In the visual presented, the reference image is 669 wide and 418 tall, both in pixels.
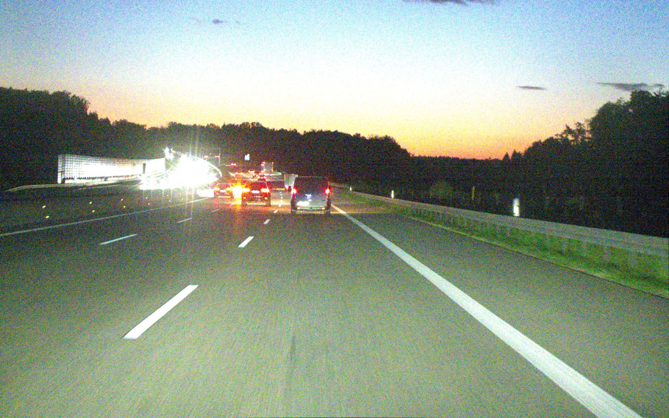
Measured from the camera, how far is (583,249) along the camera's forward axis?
89.8 feet

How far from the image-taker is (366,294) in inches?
679

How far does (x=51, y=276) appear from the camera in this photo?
1925 cm

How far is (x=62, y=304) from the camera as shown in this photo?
49.6ft

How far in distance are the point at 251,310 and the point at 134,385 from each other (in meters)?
5.62

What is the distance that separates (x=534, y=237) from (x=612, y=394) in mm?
23065

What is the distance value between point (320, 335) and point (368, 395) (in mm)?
3624

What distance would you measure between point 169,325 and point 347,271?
28.6 feet

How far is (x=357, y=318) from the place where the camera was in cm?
1395

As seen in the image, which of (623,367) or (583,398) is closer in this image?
(583,398)

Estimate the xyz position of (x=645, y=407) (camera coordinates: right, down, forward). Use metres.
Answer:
(2.22, 1.43, 8.48)

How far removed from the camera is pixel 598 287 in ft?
61.8

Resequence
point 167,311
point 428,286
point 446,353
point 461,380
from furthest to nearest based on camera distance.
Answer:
point 428,286, point 167,311, point 446,353, point 461,380

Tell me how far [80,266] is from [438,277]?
652 cm

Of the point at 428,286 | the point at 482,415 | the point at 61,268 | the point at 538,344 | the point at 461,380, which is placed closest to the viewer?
the point at 482,415

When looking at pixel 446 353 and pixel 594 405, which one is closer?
pixel 594 405

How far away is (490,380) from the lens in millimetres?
9646

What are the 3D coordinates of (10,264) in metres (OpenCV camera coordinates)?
(-5.89, 1.08, 21.85)

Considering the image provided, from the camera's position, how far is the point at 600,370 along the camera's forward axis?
33.4 feet

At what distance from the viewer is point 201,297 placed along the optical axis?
1646 centimetres

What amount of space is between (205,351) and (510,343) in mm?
3088

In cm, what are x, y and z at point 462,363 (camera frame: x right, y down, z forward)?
(115, 139, 1053)

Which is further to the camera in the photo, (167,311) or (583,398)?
(167,311)
